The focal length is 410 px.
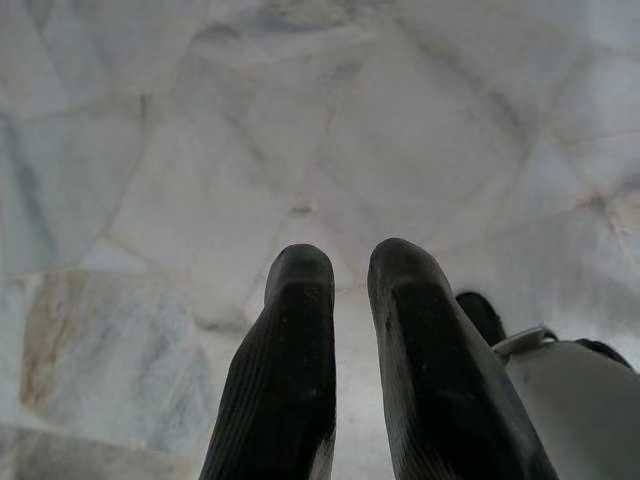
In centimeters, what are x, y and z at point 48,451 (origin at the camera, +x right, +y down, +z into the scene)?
(-55.1, 42.9, 80.6)

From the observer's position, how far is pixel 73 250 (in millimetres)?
835

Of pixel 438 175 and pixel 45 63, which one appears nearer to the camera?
pixel 438 175

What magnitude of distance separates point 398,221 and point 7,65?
935 mm

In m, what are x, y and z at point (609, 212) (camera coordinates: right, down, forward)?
(0.435, -0.040, 0.602)

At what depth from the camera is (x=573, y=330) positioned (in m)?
0.60

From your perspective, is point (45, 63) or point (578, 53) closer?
point (578, 53)

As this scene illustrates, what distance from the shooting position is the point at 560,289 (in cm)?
60.8

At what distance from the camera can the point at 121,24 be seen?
0.85 metres

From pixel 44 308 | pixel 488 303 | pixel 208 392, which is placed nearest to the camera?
pixel 488 303

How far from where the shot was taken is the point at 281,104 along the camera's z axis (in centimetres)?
72.5

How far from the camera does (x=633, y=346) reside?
1.921 feet

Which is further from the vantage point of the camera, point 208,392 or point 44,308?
point 44,308

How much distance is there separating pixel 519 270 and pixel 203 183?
572 millimetres

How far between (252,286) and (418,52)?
19.40 inches

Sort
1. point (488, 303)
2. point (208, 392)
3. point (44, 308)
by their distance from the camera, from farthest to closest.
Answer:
point (44, 308)
point (208, 392)
point (488, 303)

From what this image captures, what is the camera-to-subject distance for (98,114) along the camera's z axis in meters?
0.85

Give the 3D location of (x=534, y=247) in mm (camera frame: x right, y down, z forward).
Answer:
(329, 13, 619)

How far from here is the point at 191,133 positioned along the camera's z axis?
2.587ft

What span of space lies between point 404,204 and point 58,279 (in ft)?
2.37

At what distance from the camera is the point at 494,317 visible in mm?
620

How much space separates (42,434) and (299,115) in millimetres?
816

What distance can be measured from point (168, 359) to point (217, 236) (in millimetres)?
247
